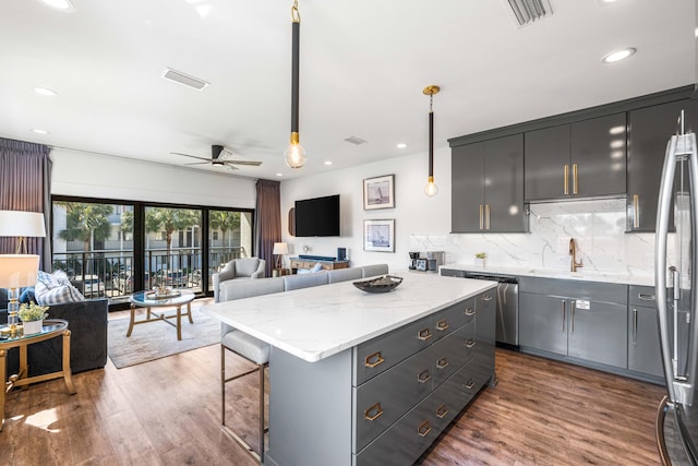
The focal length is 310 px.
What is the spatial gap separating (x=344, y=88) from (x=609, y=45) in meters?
1.91

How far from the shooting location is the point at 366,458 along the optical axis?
134cm

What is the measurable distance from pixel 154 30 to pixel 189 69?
0.46 metres

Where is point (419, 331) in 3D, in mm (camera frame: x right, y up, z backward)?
(385, -537, -1690)

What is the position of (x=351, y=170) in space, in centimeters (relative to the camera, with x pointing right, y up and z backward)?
(5, 119, -589)

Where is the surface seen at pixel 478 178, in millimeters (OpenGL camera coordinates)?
(1687, 712, -4031)

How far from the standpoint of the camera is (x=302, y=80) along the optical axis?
2562 millimetres

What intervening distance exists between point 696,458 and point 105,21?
305 centimetres

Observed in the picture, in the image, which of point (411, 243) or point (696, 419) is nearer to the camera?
point (696, 419)

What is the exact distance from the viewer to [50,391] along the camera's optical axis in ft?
8.57

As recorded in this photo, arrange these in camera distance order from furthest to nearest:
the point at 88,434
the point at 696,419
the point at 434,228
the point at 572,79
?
the point at 434,228 > the point at 572,79 > the point at 88,434 > the point at 696,419

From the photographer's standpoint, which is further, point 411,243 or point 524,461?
point 411,243

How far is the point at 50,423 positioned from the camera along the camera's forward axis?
216cm

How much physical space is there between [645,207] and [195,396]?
14.3ft

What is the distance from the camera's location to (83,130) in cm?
385

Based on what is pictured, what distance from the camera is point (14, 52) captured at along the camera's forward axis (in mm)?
2197

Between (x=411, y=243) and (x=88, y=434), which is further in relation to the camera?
(x=411, y=243)

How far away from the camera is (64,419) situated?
2.21 metres

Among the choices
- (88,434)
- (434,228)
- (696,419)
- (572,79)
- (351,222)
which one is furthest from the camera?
(351,222)

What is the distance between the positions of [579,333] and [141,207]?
6662 millimetres

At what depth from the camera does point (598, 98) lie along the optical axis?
2953 mm

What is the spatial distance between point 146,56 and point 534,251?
4.34m

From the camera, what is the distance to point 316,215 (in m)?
6.18
